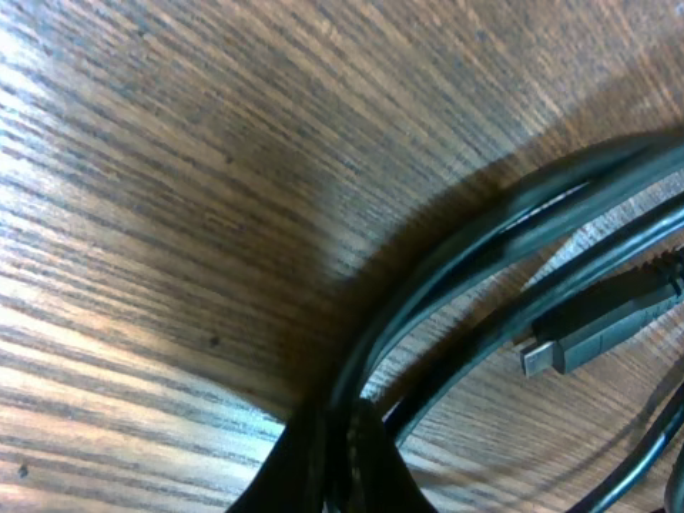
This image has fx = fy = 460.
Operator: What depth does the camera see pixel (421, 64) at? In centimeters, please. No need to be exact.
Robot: 6 centimeters
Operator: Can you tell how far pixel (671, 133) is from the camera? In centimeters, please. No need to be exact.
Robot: 8 centimeters
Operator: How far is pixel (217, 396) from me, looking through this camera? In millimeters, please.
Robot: 86 millimeters
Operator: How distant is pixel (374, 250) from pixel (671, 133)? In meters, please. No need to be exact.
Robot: 0.06 meters
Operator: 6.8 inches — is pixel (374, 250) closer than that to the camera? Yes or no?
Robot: yes
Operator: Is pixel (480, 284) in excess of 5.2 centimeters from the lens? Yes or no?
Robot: yes
